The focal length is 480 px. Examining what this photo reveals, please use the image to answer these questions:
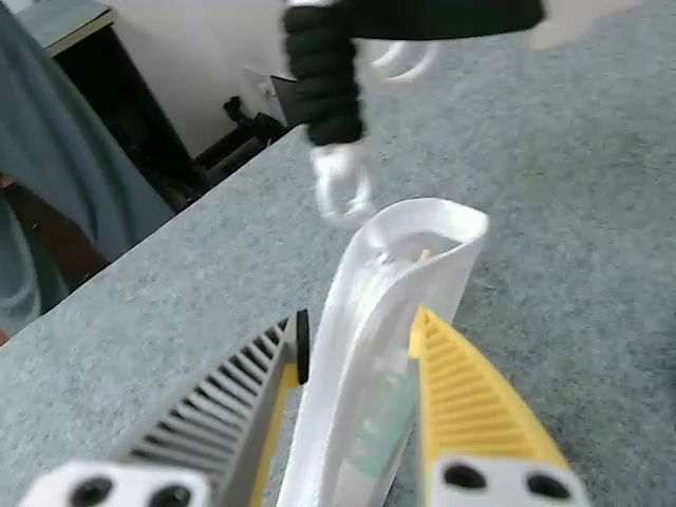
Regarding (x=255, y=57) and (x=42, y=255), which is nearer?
(x=42, y=255)

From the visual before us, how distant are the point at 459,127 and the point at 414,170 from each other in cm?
7.9

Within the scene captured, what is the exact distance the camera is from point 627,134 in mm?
455

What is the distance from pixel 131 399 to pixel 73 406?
62 millimetres

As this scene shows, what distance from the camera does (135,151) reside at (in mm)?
1620

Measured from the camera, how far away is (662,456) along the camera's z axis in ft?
0.942

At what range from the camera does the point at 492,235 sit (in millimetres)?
425

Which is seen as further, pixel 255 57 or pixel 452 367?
pixel 255 57

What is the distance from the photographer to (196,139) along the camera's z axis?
1816mm

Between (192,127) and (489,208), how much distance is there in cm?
154.0

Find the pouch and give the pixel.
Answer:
[370,286]

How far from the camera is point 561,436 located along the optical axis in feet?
1.018

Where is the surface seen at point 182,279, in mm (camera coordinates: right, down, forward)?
(-153, 32, 506)

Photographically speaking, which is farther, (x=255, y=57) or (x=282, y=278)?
(x=255, y=57)

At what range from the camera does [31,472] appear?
407mm

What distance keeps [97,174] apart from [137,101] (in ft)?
2.463

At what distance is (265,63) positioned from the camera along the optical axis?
1.511 m

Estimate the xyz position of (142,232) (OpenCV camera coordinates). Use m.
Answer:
(-0.387, -0.033, 1.004)
